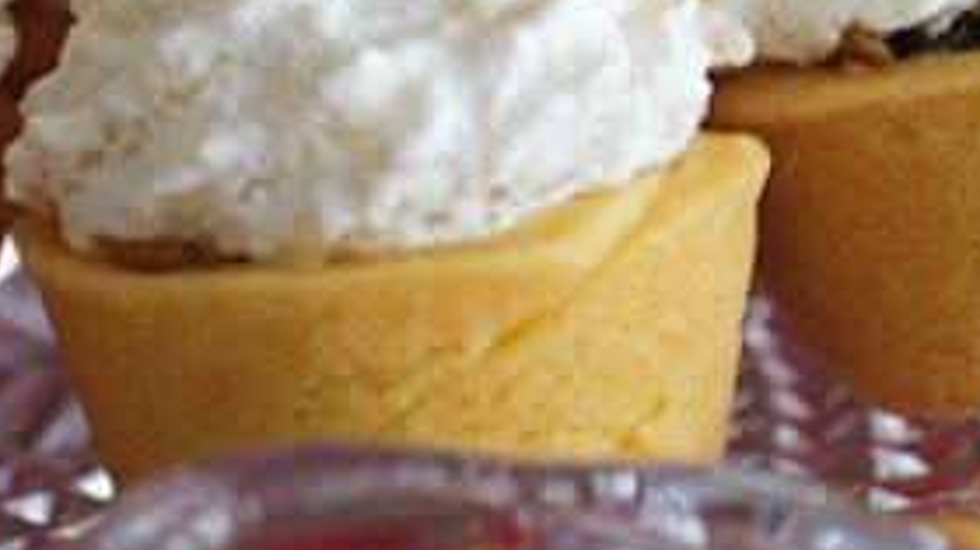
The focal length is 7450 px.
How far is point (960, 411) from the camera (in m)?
0.490
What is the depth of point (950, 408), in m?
0.490
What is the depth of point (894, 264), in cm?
48.2
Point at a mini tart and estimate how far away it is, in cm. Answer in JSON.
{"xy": [432, 327], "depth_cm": 45.7}
